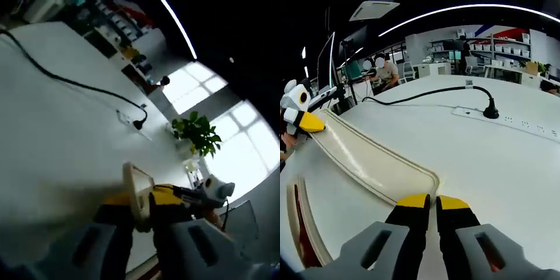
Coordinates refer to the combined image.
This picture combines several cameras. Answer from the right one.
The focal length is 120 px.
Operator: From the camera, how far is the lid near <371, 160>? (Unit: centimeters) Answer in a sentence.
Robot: Along the camera's viewing axis, the lid near <371, 160> is 14.0 cm out.
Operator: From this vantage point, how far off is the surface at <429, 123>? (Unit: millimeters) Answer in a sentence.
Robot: The depth of the surface at <429, 123> is 251 mm.
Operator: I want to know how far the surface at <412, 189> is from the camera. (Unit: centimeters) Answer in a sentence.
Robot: The surface at <412, 189> has a depth from the camera of 12.5 cm.
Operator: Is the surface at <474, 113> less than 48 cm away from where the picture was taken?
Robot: yes
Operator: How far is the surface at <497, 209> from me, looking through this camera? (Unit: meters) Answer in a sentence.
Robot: The surface at <497, 209> lies at roughly 0.093 m from the camera.
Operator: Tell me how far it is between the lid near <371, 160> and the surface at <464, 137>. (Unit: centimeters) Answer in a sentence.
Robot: The distance separating the lid near <371, 160> and the surface at <464, 137> is roughly 14.9 cm.
